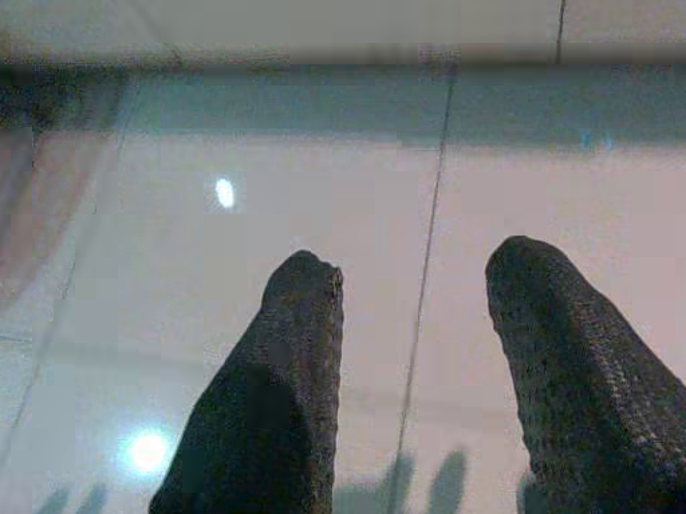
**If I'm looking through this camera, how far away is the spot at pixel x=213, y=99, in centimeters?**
92.8 centimeters.

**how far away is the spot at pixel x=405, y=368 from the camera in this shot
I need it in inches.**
27.5 inches.

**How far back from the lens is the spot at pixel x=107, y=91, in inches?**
38.8 inches.

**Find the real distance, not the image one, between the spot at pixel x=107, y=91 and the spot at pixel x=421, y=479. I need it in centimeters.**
82.7 centimeters.

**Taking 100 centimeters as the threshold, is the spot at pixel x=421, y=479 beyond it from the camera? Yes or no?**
No.

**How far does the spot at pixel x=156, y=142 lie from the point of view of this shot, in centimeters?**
92.8 centimeters.

